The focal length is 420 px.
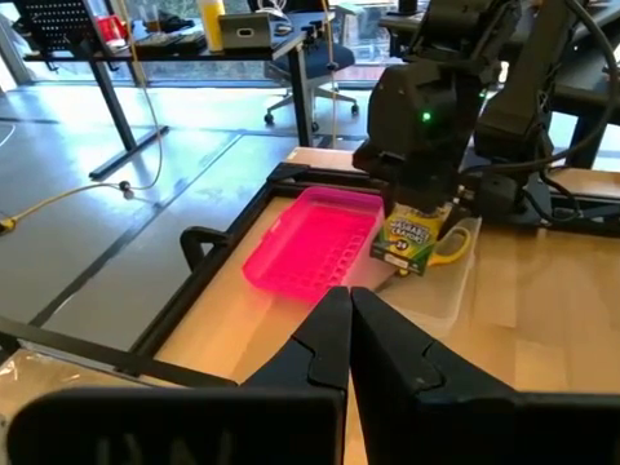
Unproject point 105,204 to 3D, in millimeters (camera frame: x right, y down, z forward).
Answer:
(-1207, -164, 2461)

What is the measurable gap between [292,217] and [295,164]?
0.145 metres

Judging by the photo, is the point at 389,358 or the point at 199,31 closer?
the point at 389,358

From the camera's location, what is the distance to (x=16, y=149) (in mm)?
3234

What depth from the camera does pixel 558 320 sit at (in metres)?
0.461

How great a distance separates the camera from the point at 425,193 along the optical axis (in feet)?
1.399

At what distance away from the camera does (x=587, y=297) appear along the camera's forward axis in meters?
0.483

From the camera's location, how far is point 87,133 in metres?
3.356

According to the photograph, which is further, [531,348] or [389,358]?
[531,348]

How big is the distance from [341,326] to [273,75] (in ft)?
11.065

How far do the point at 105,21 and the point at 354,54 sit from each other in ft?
5.373

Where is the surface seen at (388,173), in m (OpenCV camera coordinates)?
(0.090, -0.068, 0.485)

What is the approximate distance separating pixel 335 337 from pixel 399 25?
3.667ft

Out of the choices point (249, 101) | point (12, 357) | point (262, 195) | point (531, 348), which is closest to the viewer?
point (12, 357)

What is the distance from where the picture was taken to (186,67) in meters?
3.933

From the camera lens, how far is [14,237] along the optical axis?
2281mm

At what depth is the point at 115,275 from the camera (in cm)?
194.0

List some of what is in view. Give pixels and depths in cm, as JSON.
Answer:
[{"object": "crayon box", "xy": [410, 242], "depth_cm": 50.8}, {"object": "office chair", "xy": [322, 58], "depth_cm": 264.8}]
